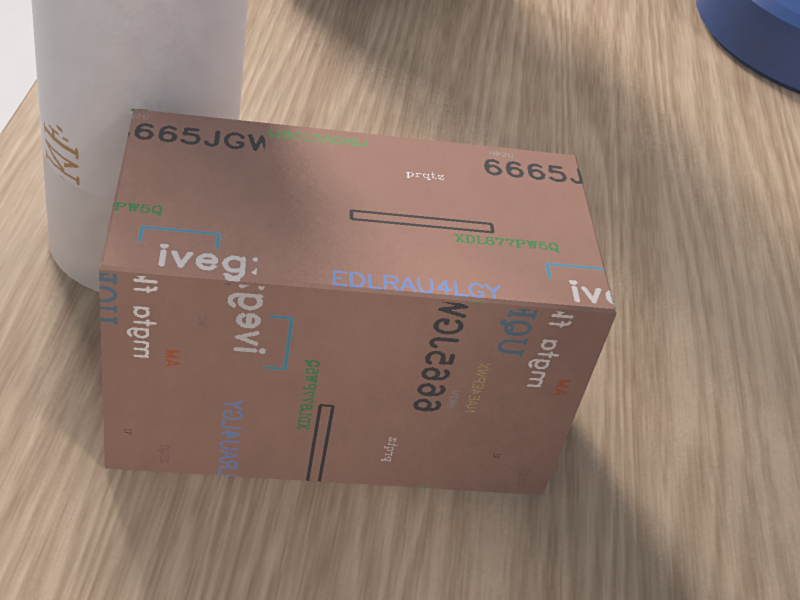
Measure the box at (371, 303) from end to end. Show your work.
Physical size ~ 12.5 cm
Edges: (99, 287), (613, 319)
Size in the image = sqrt((613 - 99)**2 + (319 - 287)**2) = 515 px
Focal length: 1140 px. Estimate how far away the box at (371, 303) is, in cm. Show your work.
Distance from the camera = focal length * physical size / size in the image = 1140 * 12.5 / 515 = 27.7 cm
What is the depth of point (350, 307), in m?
0.277
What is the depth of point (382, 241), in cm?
28.7
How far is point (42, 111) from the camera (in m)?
0.335
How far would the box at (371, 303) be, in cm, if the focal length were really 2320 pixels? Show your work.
Distance from the camera = focal length * physical size / size in the image = 2320 * 12.5 / 515 = 56.3 cm
